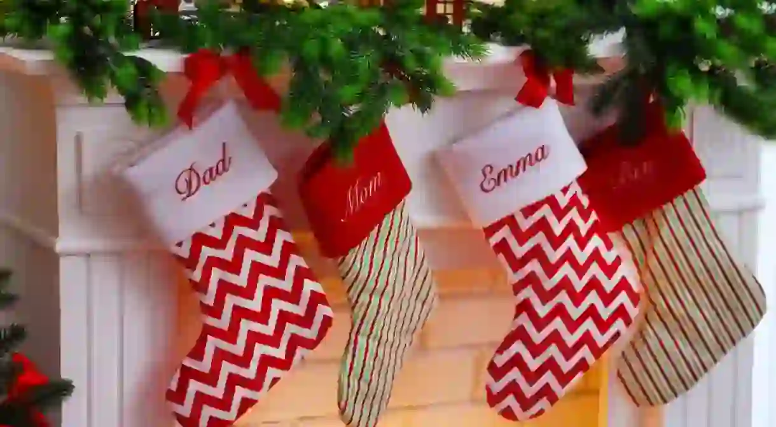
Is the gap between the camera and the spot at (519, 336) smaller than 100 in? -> yes
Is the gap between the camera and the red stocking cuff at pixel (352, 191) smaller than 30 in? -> no
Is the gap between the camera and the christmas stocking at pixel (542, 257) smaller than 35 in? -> no
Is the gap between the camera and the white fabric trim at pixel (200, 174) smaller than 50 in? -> no
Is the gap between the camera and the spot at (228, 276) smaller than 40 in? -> no
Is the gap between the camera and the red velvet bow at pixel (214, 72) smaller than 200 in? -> yes
